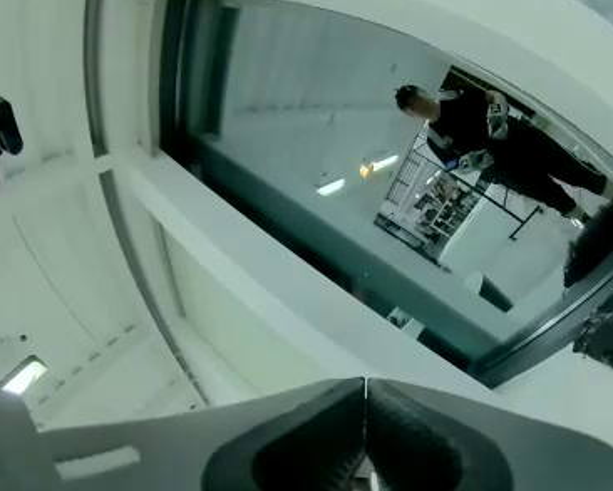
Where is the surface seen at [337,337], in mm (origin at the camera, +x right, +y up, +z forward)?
(83, -269, 707)

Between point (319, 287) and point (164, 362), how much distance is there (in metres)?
3.132

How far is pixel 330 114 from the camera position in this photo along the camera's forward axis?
107.34 inches

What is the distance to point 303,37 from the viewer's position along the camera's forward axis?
1.907m

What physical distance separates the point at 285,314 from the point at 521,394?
790 mm

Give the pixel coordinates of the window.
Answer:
(391, 206)

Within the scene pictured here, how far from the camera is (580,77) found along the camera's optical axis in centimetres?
14.0

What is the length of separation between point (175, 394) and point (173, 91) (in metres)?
3.907

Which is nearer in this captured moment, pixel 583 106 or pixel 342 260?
pixel 583 106

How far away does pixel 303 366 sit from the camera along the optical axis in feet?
4.036

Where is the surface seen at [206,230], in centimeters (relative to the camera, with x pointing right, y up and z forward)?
(-35.8, 5.5, 91.8)

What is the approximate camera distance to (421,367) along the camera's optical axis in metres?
0.659

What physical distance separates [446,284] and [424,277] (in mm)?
107

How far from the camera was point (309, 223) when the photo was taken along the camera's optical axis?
1.131 m

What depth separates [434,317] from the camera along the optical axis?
3.016 ft

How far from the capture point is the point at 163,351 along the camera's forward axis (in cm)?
262.5

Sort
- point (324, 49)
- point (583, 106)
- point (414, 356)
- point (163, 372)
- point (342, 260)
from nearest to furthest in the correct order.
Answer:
point (583, 106) < point (414, 356) < point (342, 260) < point (324, 49) < point (163, 372)

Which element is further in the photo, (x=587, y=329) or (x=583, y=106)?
(x=587, y=329)
